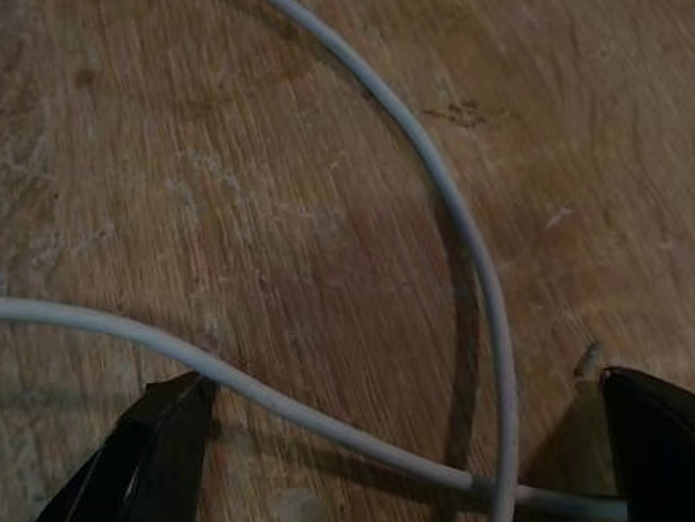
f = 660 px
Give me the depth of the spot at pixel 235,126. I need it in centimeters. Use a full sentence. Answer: The spot at pixel 235,126 is at a depth of 13.6 centimeters.
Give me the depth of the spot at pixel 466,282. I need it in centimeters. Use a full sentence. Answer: The spot at pixel 466,282 is at a depth of 11.9 centimeters.
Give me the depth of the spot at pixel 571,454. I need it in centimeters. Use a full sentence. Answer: The spot at pixel 571,454 is at a depth of 10.5 centimeters.
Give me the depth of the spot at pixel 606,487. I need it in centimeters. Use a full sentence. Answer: The spot at pixel 606,487 is at a depth of 10.2 centimeters.
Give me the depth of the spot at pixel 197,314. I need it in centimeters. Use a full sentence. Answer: The spot at pixel 197,314 is at a depth of 11.8 centimeters.
